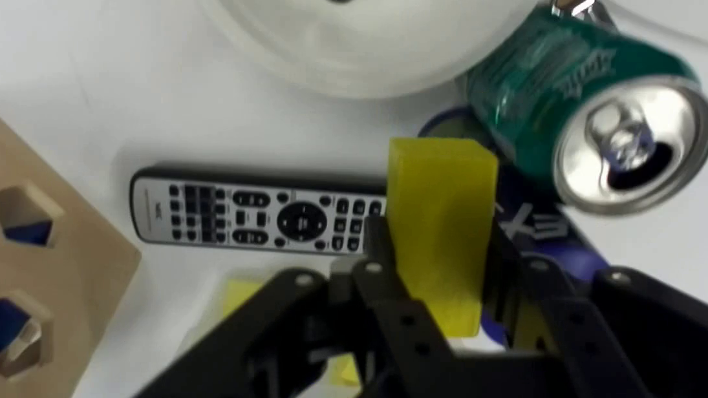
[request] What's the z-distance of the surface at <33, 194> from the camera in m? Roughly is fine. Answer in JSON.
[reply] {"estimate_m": 0.26}
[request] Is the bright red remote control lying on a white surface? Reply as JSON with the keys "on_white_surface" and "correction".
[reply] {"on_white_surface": true, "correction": "The remote control is silver and black, not bright red."}
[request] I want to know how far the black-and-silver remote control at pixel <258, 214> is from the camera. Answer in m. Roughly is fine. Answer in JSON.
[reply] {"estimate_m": 0.27}
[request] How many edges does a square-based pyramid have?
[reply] Eight edges
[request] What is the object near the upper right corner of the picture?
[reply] A green soda can
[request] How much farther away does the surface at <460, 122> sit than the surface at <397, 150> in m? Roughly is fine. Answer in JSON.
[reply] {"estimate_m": 0.10}
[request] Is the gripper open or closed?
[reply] Closed around an object
